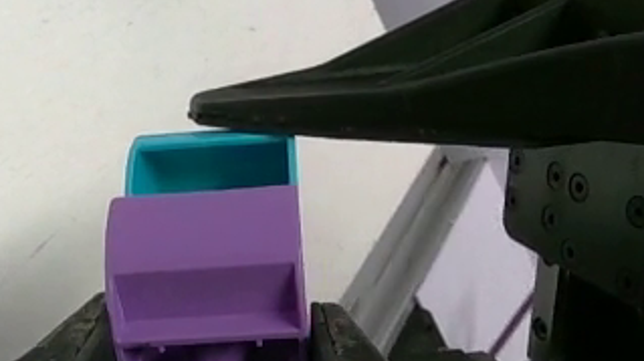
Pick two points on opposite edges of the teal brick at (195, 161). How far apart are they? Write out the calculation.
Physical span ≈ 3.3 cm
Endpoints: (128, 165), (295, 156)
Span in the image = √((295 - 128)² + (165 - 156)²) = 167 px
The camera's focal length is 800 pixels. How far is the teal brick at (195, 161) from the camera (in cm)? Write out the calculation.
Depth = focal length · physical span / span in the image = 800 · 3.3 / 167 = 15.8 cm
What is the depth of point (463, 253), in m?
0.63
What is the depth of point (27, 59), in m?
0.34
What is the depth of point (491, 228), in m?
0.68
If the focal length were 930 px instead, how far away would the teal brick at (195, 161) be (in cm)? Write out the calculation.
Depth = focal length · physical span / span in the image = 930 · 3.3 / 167 = 18.4 cm
